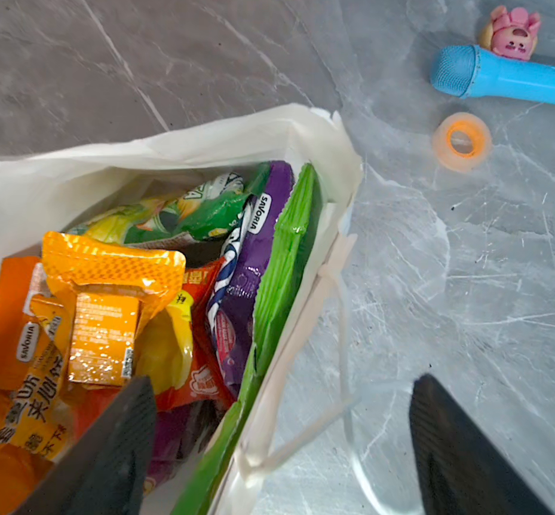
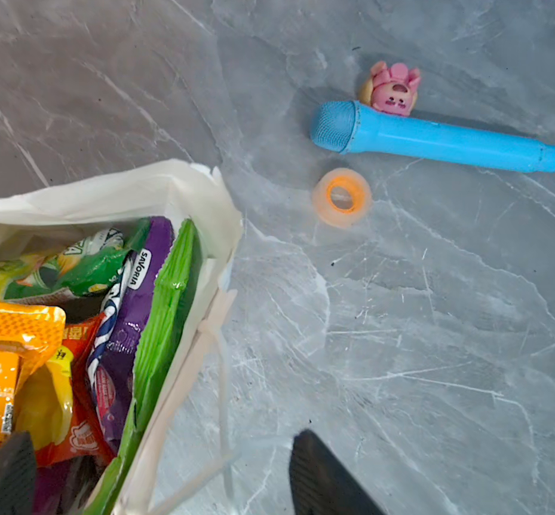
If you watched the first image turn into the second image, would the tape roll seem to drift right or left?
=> left
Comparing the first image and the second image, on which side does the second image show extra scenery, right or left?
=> right
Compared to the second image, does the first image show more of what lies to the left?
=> yes
